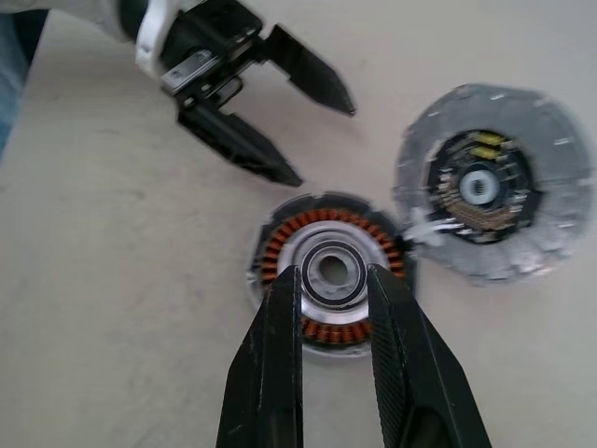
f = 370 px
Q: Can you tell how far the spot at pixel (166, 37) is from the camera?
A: Approximately 7.9 inches.
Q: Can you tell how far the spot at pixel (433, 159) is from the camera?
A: Approximately 6.8 inches.
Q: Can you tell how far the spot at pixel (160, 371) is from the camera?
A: Approximately 7.3 inches.
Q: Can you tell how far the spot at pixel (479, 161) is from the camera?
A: Approximately 6.4 inches.
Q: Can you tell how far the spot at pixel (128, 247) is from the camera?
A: Approximately 8.7 inches.
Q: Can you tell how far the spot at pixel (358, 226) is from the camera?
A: Approximately 7.9 inches.
